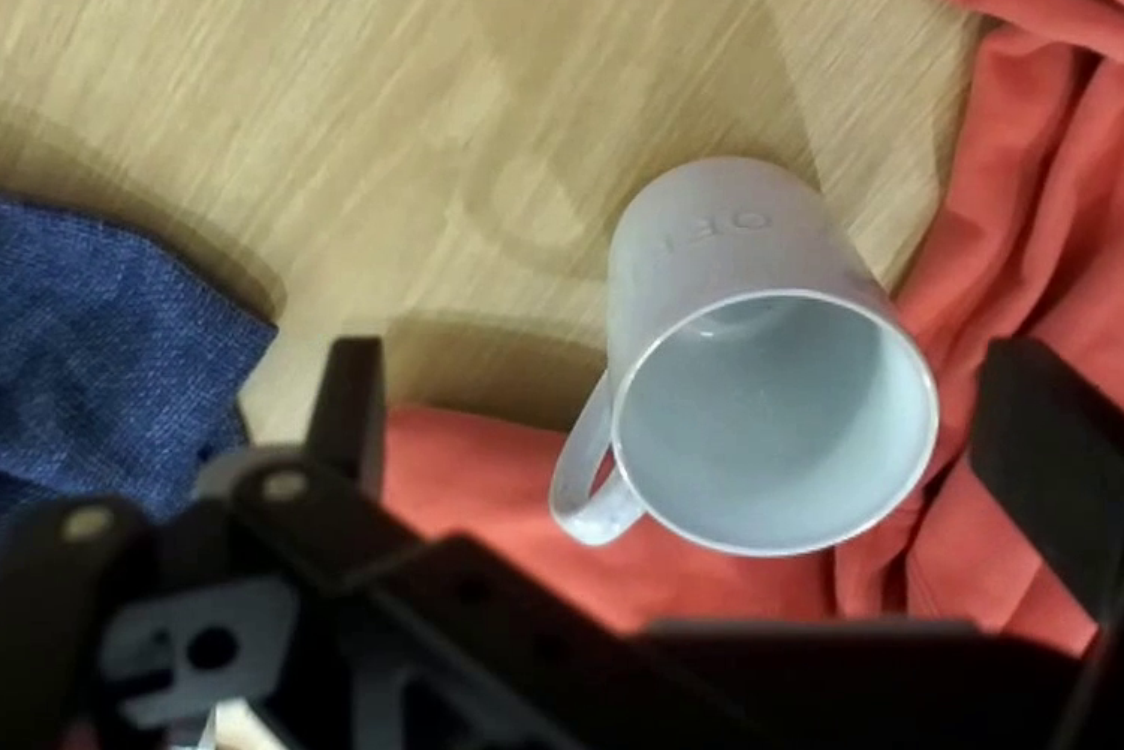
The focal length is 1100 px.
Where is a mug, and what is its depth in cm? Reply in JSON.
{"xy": [710, 267], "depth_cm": 30.8}
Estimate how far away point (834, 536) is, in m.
0.318
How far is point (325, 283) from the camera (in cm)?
43.2
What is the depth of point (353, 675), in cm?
9.6
